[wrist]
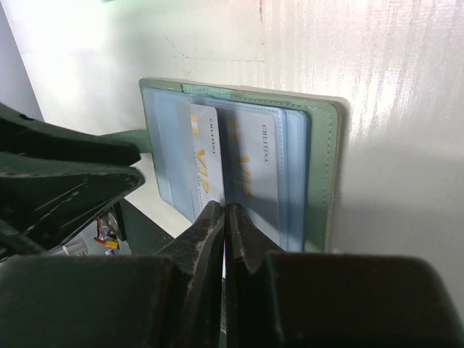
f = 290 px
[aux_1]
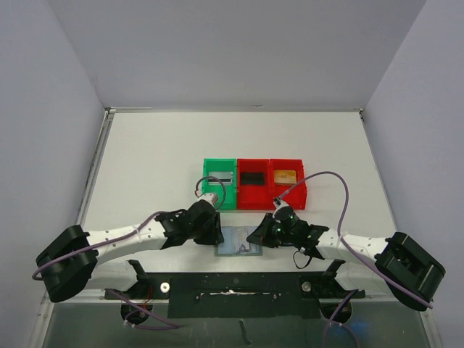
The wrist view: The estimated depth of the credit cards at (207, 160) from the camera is 16.1 cm.
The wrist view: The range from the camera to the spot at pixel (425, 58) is 8.4 cm.
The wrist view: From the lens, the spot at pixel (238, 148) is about 14.8 cm away.
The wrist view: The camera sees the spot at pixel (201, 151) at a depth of 16.4 cm.
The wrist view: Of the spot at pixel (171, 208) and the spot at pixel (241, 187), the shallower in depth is the spot at pixel (241, 187).
